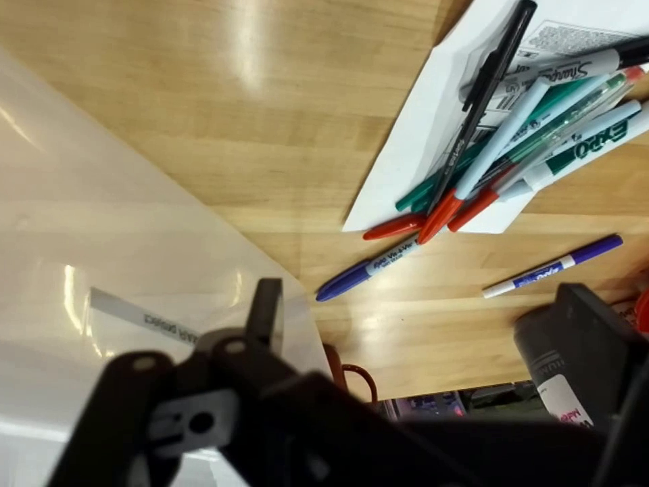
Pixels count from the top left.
Is the spot at pixel (608, 90) farther from the camera than the spot at pixel (605, 184), or is it the other way around? the spot at pixel (605, 184)
Is the spot at pixel (116, 214) farther from the camera than the spot at pixel (606, 462), or is it the other way around? the spot at pixel (116, 214)
Is the spot at pixel (429, 422) farther from the camera than the spot at pixel (470, 212), or is it the other way around? the spot at pixel (470, 212)
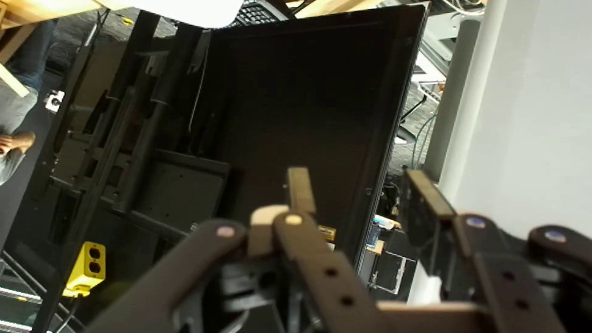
Is the spot at pixel (138, 88) farther from the camera than the spot at pixel (290, 160), or is it the other way around? the spot at pixel (138, 88)
Is the spot at pixel (433, 68) farther from the camera than the spot at pixel (148, 164), or is it the other way around? the spot at pixel (433, 68)
Is the spot at pixel (547, 61) farther from the camera than the spot at pixel (431, 196), or is it the other way around? the spot at pixel (547, 61)
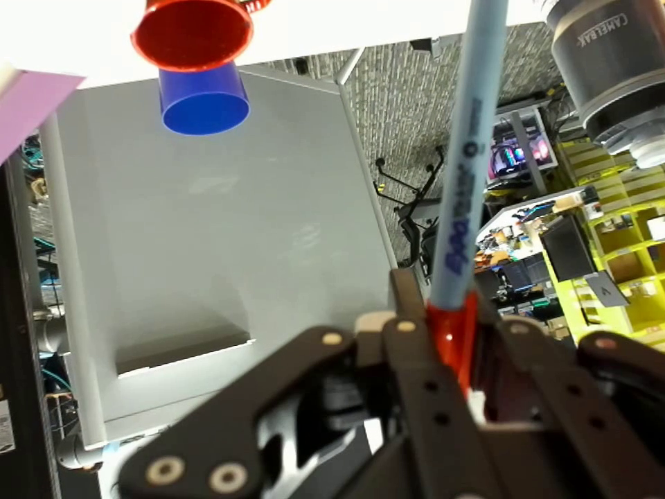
Is the spot at pixel (32, 447) farther from the camera than the spot at pixel (527, 275), or is it the other way around? the spot at pixel (527, 275)
Is the spot at pixel (393, 81) farther from the camera than the spot at pixel (50, 82), or is it the other way around? the spot at pixel (393, 81)
Is the spot at pixel (308, 204) farther from the camera than the spot at pixel (309, 23), or is it the other way around? the spot at pixel (308, 204)
